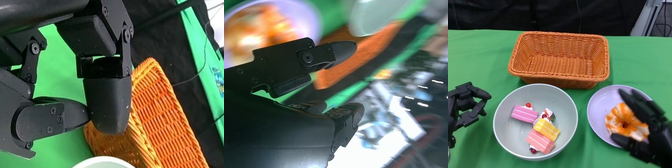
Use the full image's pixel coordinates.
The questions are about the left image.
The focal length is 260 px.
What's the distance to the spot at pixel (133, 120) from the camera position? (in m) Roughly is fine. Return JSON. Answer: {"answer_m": 0.28}
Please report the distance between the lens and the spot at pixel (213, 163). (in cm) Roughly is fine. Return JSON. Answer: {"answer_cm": 96}
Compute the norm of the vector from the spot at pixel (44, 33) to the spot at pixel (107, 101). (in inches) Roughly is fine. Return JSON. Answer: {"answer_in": 9}
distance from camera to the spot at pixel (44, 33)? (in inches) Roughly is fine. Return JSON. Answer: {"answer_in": 13}
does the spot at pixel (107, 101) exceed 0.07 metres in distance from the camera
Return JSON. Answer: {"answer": true}
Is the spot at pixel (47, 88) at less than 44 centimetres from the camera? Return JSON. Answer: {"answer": true}
